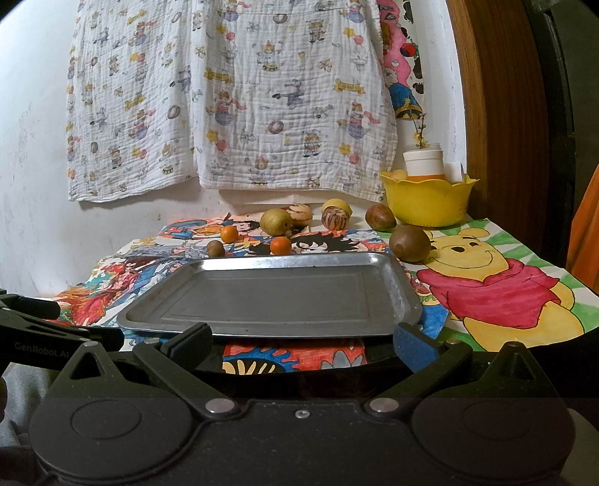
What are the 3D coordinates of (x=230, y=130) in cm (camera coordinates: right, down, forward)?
(-16.7, -29.2, 58.2)

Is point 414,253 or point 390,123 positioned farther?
point 390,123

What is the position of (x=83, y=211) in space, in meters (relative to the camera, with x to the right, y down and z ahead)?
(-0.731, -0.157, 0.713)

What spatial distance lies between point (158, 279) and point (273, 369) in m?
0.278

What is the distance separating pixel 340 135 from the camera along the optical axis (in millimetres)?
587

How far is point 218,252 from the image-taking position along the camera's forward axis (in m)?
0.442

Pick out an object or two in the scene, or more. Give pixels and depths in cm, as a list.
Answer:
- brown-red fruit (380,217): 50.6 cm
- printed muslin cloth (232,94): 56.1 cm
- Winnie-the-Pooh drawing (498,284): 29.0 cm
- white jar (423,163): 48.3 cm
- striped round fruit (335,219): 52.9 cm
- yellow-green pear (276,221): 52.4 cm

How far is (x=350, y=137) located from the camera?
0.586 m

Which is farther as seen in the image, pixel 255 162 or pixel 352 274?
pixel 255 162

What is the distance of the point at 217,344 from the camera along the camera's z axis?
231mm

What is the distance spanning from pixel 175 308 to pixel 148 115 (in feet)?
1.949

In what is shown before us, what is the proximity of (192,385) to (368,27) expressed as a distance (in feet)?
2.369

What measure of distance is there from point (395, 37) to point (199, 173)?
0.590 meters

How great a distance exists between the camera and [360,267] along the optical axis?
1.213ft

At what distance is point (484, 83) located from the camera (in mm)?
412

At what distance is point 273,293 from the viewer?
0.326 m

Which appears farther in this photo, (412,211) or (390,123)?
(390,123)

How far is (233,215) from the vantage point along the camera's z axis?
0.701 metres
